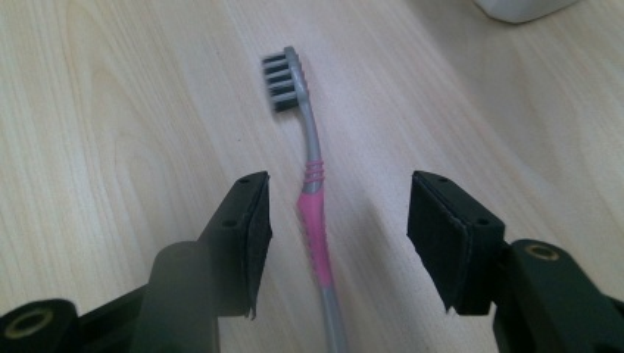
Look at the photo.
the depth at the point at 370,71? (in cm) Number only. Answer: 15.4
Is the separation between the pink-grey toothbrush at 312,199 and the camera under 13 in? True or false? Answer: true
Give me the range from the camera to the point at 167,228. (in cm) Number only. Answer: 14.0
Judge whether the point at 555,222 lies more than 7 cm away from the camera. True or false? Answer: true
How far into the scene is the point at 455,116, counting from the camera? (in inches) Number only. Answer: 5.8
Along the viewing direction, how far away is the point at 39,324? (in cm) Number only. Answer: 5.0
